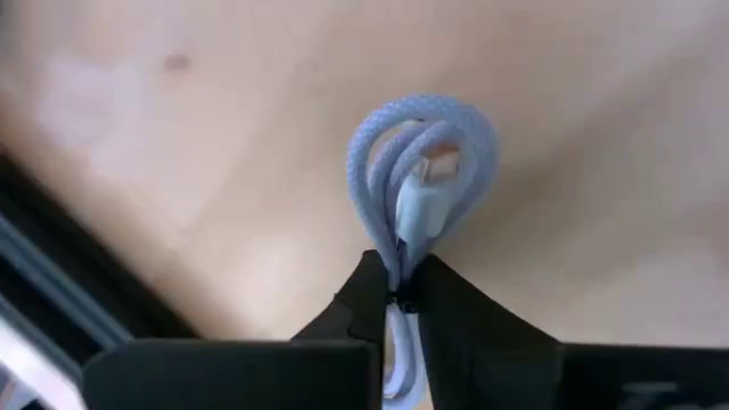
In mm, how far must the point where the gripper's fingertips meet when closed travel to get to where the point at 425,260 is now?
12

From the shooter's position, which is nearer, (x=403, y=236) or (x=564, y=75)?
(x=564, y=75)

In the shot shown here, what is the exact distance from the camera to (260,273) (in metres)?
0.127

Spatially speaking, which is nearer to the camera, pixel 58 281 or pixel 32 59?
pixel 32 59

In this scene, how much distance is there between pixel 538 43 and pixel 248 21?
70 millimetres

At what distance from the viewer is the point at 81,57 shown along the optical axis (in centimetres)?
11.3

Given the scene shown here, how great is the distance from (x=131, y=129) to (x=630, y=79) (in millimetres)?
138

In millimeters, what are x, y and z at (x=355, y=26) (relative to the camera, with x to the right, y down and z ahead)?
(-3, -43, 87)

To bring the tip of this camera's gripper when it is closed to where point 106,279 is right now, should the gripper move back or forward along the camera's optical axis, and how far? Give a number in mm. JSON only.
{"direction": "forward", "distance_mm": 39}

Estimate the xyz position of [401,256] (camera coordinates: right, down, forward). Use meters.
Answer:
(0.009, 0.013, 0.102)

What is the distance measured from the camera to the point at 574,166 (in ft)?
0.278

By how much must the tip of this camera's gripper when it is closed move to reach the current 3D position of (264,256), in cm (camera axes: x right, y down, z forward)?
(-4.5, -0.3, 1.4)

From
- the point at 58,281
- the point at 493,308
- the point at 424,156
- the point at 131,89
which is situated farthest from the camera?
the point at 58,281

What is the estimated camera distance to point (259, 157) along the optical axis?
10.9 centimetres

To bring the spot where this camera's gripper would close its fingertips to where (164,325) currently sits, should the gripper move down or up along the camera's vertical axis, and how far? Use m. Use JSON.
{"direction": "down", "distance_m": 0.029}

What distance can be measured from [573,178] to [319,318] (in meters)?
0.066

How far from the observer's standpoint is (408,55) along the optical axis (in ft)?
0.281

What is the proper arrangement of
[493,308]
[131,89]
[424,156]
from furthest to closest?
[131,89], [424,156], [493,308]

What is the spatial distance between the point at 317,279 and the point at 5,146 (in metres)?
0.133

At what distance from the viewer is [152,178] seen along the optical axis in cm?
12.4

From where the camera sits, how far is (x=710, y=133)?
7.5 cm

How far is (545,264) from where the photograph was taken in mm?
96

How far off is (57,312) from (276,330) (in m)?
0.098

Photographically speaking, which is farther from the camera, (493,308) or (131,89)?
(131,89)

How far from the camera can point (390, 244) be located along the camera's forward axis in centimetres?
10.0

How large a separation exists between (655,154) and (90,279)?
0.192m

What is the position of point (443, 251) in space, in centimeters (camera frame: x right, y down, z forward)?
(2.1, 1.2, 10.3)
